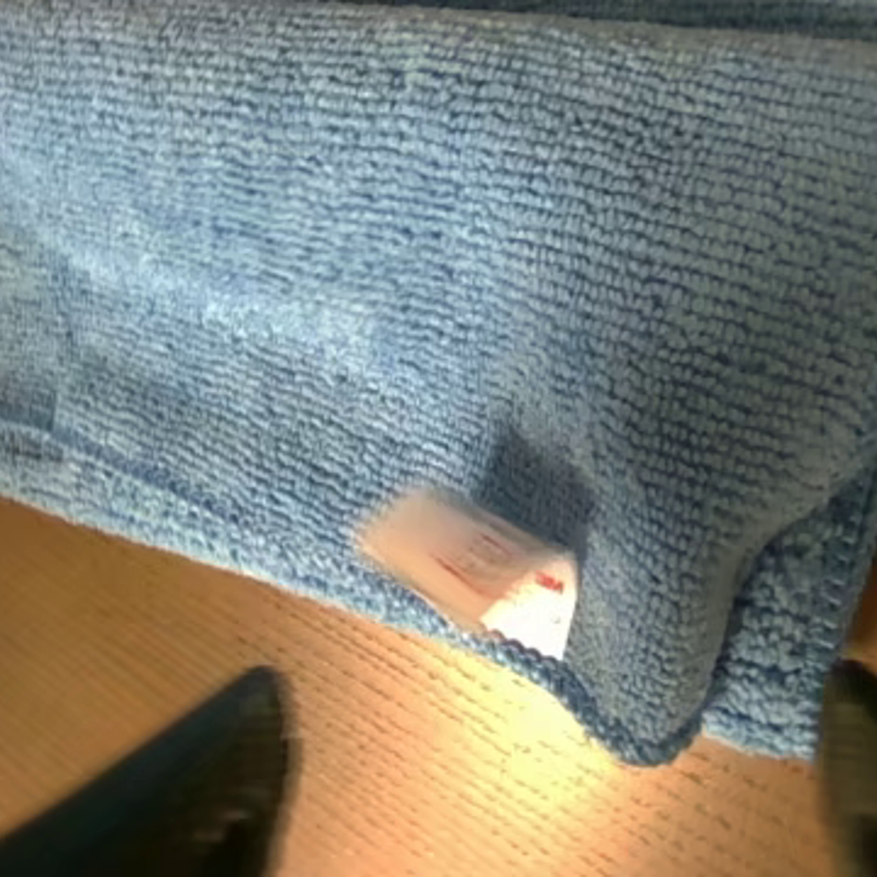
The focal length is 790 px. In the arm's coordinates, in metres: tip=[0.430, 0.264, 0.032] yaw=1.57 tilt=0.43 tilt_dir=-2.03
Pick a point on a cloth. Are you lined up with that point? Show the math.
Cloth: pixel (239, 264)
Where the gripper would land: (590, 658)
Gap right in the image ≈ -0.063 m
Gap up in the image ≈ 0.053 m
Image right, in the arm's axes = (cos(yaw), sin(yaw)) = (cos(1.57), sin(1.57)) = (0.001, 1.000)
Image up, in the arm's axes = (-sin(yaw), cos(yaw)) = (-1.000, 0.001)
Move = gap right · image right + gap up · image up = -0.063 · (0.001, 1.000) + 0.053 · (-1.000, 0.001) = (-0.053, -0.063) m
Goal = tip + move = (0.430, 0.264) + (-0.053, -0.063) = (0.377, 0.201) m
Distance to move = √((-0.053)² + (-0.063)²) = 0.082 m
Lined up (within 0.02 m)? 0.082 ≥ 0.02, so no
